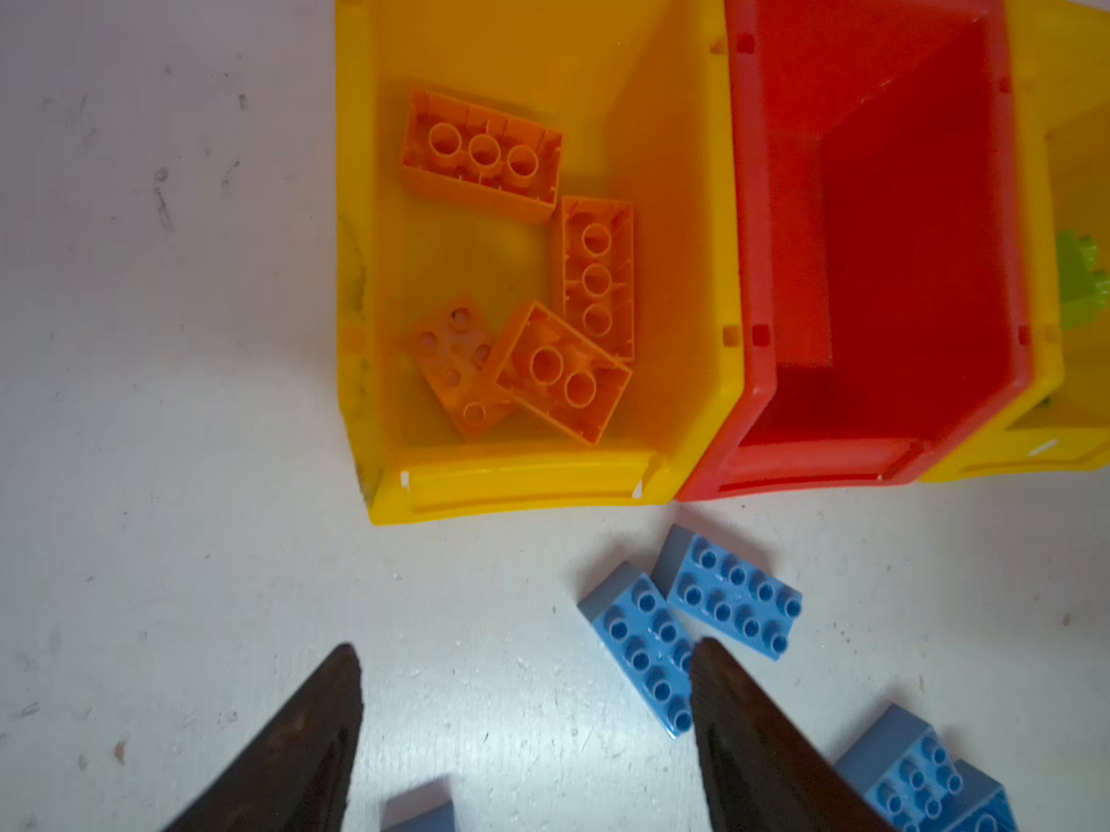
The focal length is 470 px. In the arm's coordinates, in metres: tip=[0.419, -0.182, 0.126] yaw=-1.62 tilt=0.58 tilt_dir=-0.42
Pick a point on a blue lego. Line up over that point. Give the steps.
Blue lego: at (711, 584)
Spot straight below the gripper: (458, 551)
Gap right in the image ≈ 0.110 m
Gap up in the image ≈ -0.016 m
Image right, in the arm's axes = (cos(yaw), sin(yaw)) = (cos(-1.62), sin(-1.62)) = (-0.049, -0.999)
Image up, in the arm's axes = (-sin(yaw), cos(yaw)) = (0.999, -0.049)
Move = gap right × image right + gap up × image up = 0.110 × (-0.049, -0.999) + (-0.016) × (0.999, -0.049) = (-0.021, -0.109) m
New position = tip + move = (0.419, -0.182) + (-0.021, -0.109) = (0.398, -0.291) m
Distance to move = √((-0.021)² + (-0.109)²) = 0.111 m
Lined up before the move (within 0.02 m)? 0.111 ≥ 0.02, so no
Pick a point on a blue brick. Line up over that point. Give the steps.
Blue brick: at (623, 608)
Spot straight below the gripper: (458, 551)
Gap right in the image ≈ 0.068 m
Gap up in the image ≈ -0.022 m
Image right, in the arm's axes = (cos(yaw), sin(yaw)) = (cos(-1.62), sin(-1.62)) = (-0.049, -0.999)
Image up, in the arm's axes = (-sin(yaw), cos(yaw)) = (0.999, -0.049)
Move = gap right × image right + gap up × image up = 0.068 × (-0.049, -0.999) + (-0.022) × (0.999, -0.049) = (-0.025, -0.067) m
New position = tip + move = (0.419, -0.182) + (-0.025, -0.067) = (0.394, -0.249) m
Distance to move = √((-0.025)² + (-0.067)²) = 0.072 m
Lined up before the move (within 0.02 m)? 0.072 ≥ 0.02, so no
